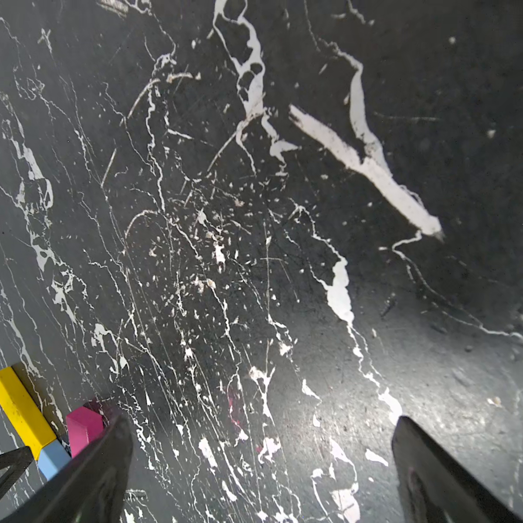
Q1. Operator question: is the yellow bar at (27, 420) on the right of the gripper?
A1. No.

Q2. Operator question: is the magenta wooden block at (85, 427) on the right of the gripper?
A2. No.

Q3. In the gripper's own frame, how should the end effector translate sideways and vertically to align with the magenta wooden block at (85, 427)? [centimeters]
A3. Go 14.5 centimeters left and 12.7 centimeters down.

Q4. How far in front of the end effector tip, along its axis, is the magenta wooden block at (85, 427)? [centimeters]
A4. 9.3 centimeters from the fingertips.

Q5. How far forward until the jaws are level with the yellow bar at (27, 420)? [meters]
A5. Estimated 0.128 meters.

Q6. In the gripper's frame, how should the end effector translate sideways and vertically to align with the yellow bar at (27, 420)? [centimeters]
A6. Move 23.3 centimeters left and 16.7 centimeters down.

